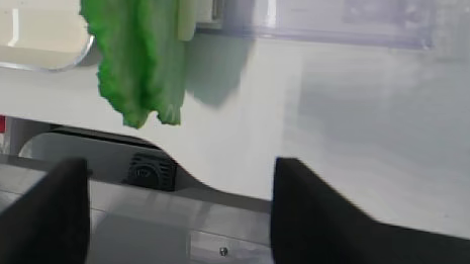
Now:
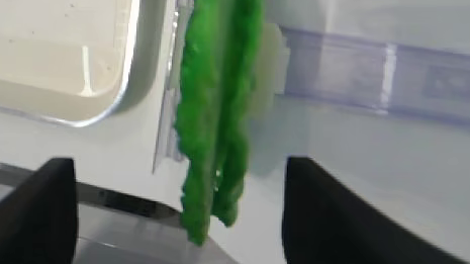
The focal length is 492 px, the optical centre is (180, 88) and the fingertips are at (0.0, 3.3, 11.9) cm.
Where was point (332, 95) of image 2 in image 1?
[263, 29]
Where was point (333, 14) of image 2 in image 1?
out of view
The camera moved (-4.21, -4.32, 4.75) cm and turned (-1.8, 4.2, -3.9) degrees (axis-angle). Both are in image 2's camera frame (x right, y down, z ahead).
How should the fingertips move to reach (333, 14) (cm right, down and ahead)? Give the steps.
Same point in image 1: out of view, so can't triangulate
Depth ≈ 23.6 cm
Right of the camera = (x - centre x) * depth / focal length = (333 - 180) * 23.6 / 492 = 7.3 cm
Down from the camera = (y - centre y) * depth / focal length = (14 - 88) * 23.6 / 492 = -3.5 cm
From the fingertips = (right, down, depth) - fingertips = (7.3, -3.5, 23.6) - (0.0, 3.3, 11.9) = (7.3, -6.8, 11.7) cm
Between the fingers? no
